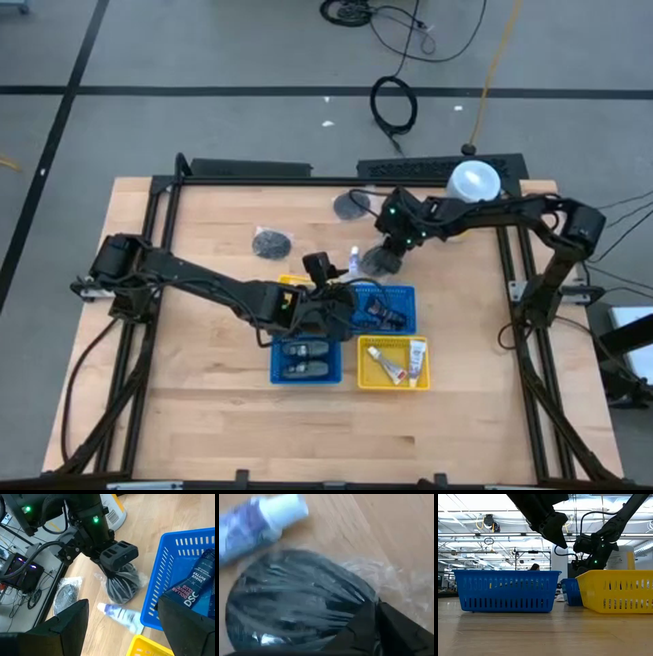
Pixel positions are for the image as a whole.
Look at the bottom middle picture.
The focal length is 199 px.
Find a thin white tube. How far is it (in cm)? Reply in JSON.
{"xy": [226, 532], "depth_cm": 10.3}
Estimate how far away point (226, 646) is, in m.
0.106
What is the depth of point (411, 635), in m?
0.068
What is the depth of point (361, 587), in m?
0.102
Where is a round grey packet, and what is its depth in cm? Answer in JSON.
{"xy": [296, 609], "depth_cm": 10.2}
